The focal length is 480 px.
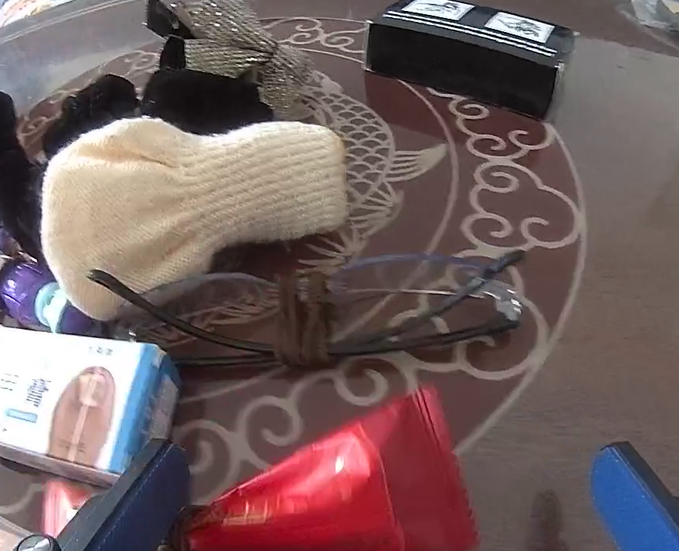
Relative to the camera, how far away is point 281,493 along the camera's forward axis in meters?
0.101

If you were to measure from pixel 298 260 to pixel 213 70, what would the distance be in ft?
0.284

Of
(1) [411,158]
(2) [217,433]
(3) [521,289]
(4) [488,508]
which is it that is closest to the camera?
(4) [488,508]

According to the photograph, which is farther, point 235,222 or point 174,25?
point 174,25

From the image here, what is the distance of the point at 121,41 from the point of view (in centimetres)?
32.3

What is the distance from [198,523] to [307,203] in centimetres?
10.2

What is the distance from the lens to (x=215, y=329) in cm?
15.9

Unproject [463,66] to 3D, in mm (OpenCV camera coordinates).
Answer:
(59, -105, 217)

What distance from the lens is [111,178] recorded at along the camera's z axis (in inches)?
5.14

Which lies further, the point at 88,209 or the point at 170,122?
the point at 170,122

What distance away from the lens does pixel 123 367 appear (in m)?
0.126

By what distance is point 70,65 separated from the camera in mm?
314

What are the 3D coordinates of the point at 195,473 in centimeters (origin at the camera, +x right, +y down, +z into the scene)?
(-4.4, 5.8, 13.0)

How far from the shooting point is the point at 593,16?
0.995 feet

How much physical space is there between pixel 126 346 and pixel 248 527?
6.4 cm

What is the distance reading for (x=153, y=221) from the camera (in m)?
0.135

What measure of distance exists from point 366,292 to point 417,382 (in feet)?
0.121

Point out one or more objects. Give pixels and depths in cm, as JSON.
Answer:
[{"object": "red foil packet", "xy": [347, 496], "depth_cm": 9.6}, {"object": "black box", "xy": [470, 55], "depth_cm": 21.0}, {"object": "blue-and-white medicine box", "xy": [26, 395], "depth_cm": 12.1}]
